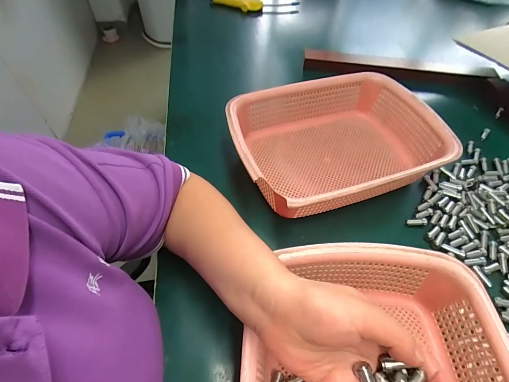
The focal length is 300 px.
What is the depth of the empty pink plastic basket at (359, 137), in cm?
43.5
